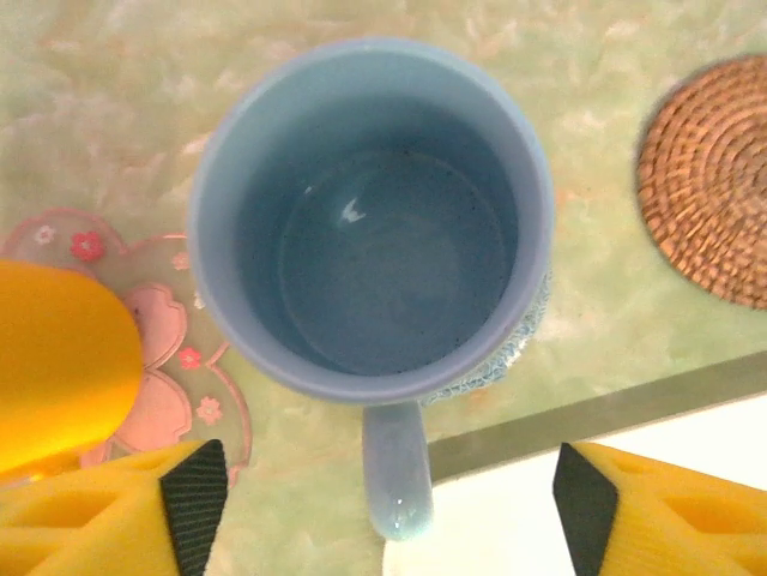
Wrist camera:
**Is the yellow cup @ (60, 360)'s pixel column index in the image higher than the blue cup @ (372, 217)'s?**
No

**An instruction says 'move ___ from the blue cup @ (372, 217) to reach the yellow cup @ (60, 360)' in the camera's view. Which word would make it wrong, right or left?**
Right

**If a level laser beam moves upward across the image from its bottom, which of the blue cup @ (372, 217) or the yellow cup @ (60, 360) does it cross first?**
The yellow cup

